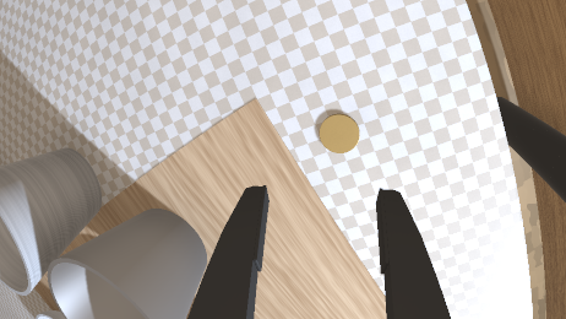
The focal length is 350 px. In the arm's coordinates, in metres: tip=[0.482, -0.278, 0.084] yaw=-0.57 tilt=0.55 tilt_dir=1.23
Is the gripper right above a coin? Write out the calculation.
Coin: at (339, 133)
Going straight down, the gripper lands at: (343, 134)
Error right in the image ≈ -0.002 m
Error up in the image ≈ 0.001 m
Image right, in the arm's axes = (cos(yaw), sin(yaw)) = (cos(-0.57), sin(-0.57)) = (0.842, -0.540)
Image up, in the arm's axes = (-sin(yaw), cos(yaw)) = (0.540, 0.842)
Move = error right * image right + error up * image up = -0.002 * (0.842, -0.540) + 0.001 * (0.540, 0.842) = (-0.001, 0.002) m
New position = tip + move = (0.482, -0.278) + (-0.001, 0.002) = (0.481, -0.276) m
Length of the move = sqrt((-0.001)^2 + 0.002^2) = 0.002 m
Lined up (within 0.02 m)? 0.002 < 0.02, so yes
